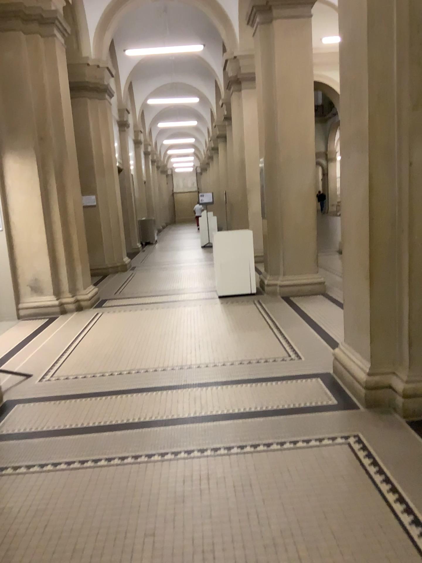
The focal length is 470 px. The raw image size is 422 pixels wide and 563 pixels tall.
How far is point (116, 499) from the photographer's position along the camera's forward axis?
2.41 meters

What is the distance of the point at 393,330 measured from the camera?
3203mm

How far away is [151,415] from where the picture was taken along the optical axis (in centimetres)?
332

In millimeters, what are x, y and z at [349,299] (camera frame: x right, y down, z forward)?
(1066, 149, 3604)

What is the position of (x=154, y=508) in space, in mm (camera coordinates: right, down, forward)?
(-288, 1133, 2311)

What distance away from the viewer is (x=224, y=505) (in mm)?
2289

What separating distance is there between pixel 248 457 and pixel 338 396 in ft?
3.45

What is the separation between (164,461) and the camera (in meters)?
2.72

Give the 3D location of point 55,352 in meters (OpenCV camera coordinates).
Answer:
(-1.66, 0.76, 4.92)

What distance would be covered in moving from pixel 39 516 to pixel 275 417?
1.56 metres

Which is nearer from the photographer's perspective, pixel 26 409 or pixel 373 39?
pixel 373 39

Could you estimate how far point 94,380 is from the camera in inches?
161

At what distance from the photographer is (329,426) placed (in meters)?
2.99

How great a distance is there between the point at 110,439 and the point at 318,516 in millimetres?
1434

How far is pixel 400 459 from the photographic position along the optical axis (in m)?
2.58

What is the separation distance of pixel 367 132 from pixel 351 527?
2363 millimetres

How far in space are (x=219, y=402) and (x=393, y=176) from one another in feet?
6.54

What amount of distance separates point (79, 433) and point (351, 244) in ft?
7.71

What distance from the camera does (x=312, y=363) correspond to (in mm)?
4145
